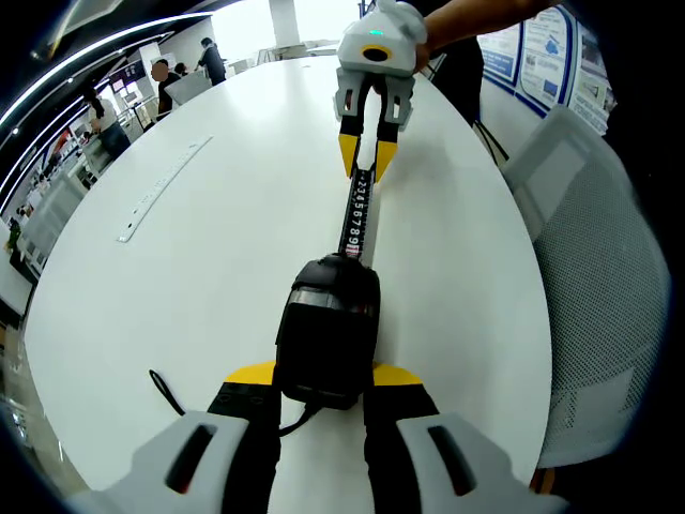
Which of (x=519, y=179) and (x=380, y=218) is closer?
(x=380, y=218)

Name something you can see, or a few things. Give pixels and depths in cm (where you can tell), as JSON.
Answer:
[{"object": "tape measure", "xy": [330, 327], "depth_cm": 8.9}, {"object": "thin black strap", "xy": [162, 391], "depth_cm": 13.4}, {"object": "grey mesh chair", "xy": [599, 269]}]

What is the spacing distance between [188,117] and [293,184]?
2.243 ft

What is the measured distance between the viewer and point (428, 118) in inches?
15.42

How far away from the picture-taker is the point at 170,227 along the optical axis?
0.247m

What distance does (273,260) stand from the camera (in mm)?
209

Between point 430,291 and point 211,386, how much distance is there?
8.05 inches

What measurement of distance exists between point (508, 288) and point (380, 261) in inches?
5.55

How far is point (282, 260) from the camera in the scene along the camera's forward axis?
0.686 feet

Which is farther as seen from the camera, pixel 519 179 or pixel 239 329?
pixel 519 179

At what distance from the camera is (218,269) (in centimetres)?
20.7

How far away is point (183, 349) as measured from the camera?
0.531 ft

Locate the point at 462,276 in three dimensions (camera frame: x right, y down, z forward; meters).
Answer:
(0.122, 0.016, 0.190)

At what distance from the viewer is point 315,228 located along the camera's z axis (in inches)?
9.00

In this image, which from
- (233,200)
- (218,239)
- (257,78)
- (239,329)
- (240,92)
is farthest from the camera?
(257,78)

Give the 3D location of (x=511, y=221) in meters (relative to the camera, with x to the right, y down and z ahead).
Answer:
(0.231, -0.050, 0.226)

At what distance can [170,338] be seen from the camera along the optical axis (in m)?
0.167

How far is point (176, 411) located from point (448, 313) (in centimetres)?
25.8
